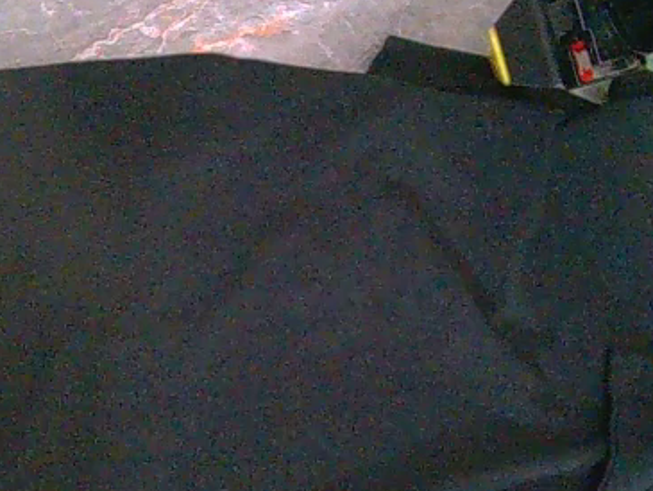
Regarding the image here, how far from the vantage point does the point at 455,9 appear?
45.4 cm

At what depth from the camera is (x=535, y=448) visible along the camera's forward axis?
391 millimetres

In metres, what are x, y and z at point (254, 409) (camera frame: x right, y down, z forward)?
(-0.034, 0.078, 0.331)

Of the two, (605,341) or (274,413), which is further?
(605,341)

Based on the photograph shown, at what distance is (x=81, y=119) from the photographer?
1.077 ft

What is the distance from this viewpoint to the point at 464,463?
36.9 cm

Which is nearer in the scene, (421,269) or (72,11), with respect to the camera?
(72,11)

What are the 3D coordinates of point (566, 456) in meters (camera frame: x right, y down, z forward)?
(0.136, 0.120, 0.399)

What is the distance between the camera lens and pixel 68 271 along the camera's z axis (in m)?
0.311

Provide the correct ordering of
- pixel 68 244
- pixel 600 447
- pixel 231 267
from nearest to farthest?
pixel 68 244, pixel 231 267, pixel 600 447

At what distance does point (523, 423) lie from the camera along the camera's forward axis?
1.289ft

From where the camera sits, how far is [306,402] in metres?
0.342

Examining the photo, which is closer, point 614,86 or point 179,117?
point 179,117

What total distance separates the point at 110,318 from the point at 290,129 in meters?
0.138

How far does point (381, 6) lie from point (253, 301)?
202 millimetres

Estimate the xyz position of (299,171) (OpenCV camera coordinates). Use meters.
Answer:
(-0.014, -0.039, 0.372)

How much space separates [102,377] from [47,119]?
121 millimetres

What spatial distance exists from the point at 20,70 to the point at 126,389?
0.154m

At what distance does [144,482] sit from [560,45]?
0.298 metres

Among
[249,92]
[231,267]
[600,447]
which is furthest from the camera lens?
[600,447]

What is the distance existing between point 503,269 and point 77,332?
237mm

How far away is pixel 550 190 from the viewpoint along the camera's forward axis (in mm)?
433

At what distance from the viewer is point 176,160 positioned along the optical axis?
0.344 meters
